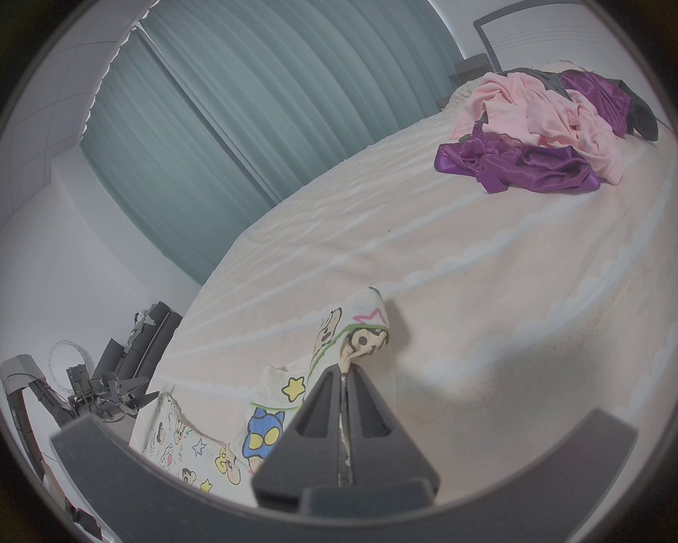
The camera sees point (215, 202) at a depth of 1.353 meters.
The depth of point (383, 227) is 0.225 meters.
The range from the camera to point (422, 124) is 0.631 meters.
The range from the camera to point (425, 373) is 0.094 meters.
In camera coordinates, point (435, 180) has a depth of 0.233 meters.
